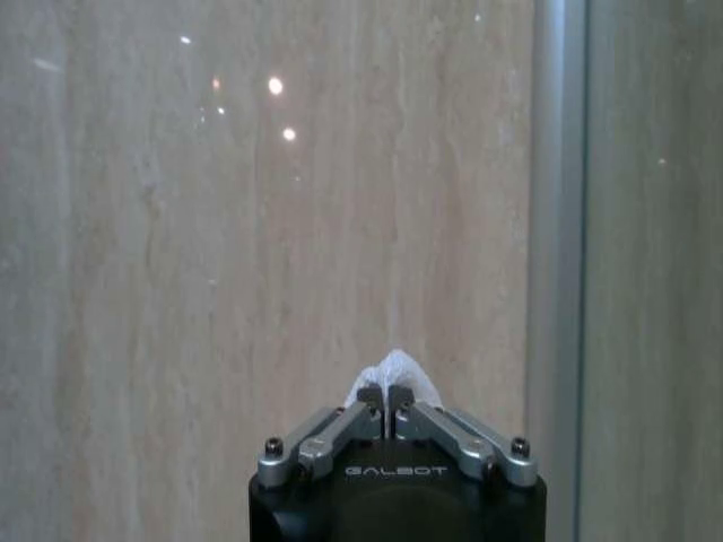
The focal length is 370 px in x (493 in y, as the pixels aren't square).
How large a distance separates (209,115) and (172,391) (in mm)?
188

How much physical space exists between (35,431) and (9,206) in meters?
0.147

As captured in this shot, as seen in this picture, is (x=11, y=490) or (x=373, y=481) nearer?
(x=373, y=481)

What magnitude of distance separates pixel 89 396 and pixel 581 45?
0.493m

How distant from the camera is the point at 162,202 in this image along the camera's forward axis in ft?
1.055

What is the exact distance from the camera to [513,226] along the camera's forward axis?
35.4 cm

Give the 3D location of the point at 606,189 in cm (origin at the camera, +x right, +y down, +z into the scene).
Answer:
(23.3, -6.3, 35.0)

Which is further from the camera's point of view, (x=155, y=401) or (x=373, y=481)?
(x=155, y=401)

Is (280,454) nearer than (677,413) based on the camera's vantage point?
Yes

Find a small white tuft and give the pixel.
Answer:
(391,370)

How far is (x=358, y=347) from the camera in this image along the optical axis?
33.8 centimetres

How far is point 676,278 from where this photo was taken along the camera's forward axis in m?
0.355

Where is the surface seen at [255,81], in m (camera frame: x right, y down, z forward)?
(-0.100, -0.133, 0.331)

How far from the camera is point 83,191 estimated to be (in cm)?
31.5

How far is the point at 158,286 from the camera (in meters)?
0.321

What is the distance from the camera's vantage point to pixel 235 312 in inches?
12.88

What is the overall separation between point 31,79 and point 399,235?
33.7 centimetres

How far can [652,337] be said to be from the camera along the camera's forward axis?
0.353 metres
